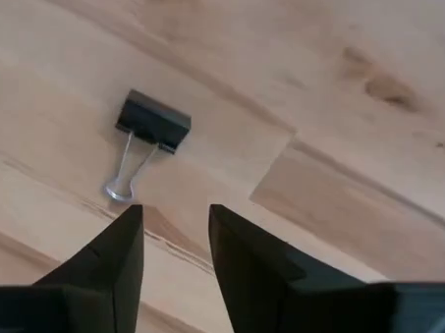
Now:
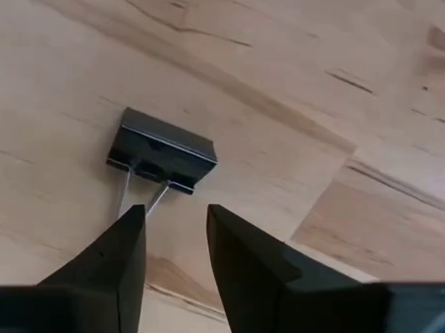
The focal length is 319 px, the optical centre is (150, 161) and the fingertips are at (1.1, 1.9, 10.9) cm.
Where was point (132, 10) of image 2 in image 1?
[139, 24]
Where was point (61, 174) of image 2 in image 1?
[81, 134]
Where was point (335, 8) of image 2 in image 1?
[278, 29]
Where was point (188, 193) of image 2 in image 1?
[171, 153]
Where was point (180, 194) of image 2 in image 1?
[166, 154]
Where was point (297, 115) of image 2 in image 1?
[253, 103]
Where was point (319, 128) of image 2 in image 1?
[269, 113]
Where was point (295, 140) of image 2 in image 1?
[251, 121]
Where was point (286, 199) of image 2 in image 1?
[243, 166]
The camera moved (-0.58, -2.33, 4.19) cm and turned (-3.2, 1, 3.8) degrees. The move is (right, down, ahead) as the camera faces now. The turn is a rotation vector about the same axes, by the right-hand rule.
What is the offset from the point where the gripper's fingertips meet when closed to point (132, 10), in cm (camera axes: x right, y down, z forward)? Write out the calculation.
Same point in image 1: (139, 24)
Lens distortion: small
With the camera's turn undone = (139, 24) rotated by (3.2, -1, -3.8) degrees = (123, 3)
Parallax in x = 123 − 132 = -9 px, too small to triangulate
Depth ≈ 9.2 cm
Right of the camera = (x − centre x) × depth / focal length = (132 − 150) × 9.2 / 319 = -0.5 cm
Down from the camera = (y − centre y) × depth / focal length = (10 − 161) × 9.2 / 319 = -4.4 cm
From the fingertips = (right, down, depth) − fingertips = (-0.5, -4.4, 9.2) − (1.1, 1.9, 10.9) = (-1.6, -6.3, -1.7) cm
Between the fingers? no
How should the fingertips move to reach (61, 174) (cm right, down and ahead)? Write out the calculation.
Same point in image 1: (81, 134)
Lens distortion: small
With the camera's turn undone = (81, 134) rotated by (3.2, -1, -3.8) degrees = (72, 121)
Parallax in y = 121 − 174 = -53 px
Pixels from centre = 121 − 161 = -40 px
Depth = (focal length × move down − pixels from centre × move ahead) / parallax = (319 × (-2.33) − (-40) × 4.19) / (-53) = (-743.27 − (-167.6)) / (-53) = -575.67 / (-53) = 10.9 cm
Right of the camera = (x − centre x) × depth / focal length = (61 − 150) × 10.9 / 319 = -3.0 cm
Down from the camera = (y − centre y) × depth / focal length = (174 − 161) × 10.9 / 319 = 0.4 cm
From the fingertips = (right, down, depth) − fingertips = (-3.0, 0.4, 10.9) − (1.1, 1.9, 10.9) = (-4.1, -1.5, 0.0) cm
Between the fingers? maybe
